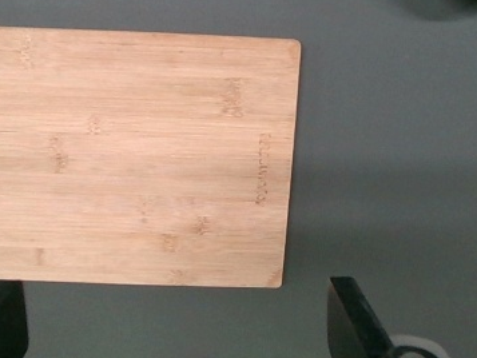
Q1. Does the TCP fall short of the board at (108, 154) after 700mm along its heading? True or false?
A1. False.

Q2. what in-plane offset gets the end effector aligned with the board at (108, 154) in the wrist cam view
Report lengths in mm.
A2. Approximately 83mm to the left and 1mm up.

